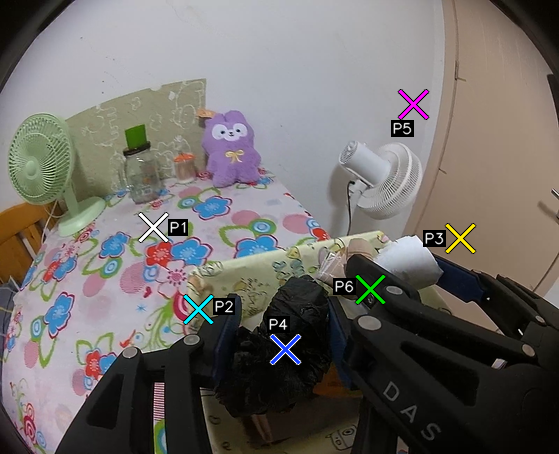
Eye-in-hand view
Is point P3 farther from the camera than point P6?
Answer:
yes
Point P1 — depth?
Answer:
366 mm
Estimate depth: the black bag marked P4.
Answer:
98 mm
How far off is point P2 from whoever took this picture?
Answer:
137 mm
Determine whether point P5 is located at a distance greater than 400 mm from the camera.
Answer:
yes
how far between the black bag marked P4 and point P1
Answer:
378 mm
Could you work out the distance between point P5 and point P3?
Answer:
673 mm
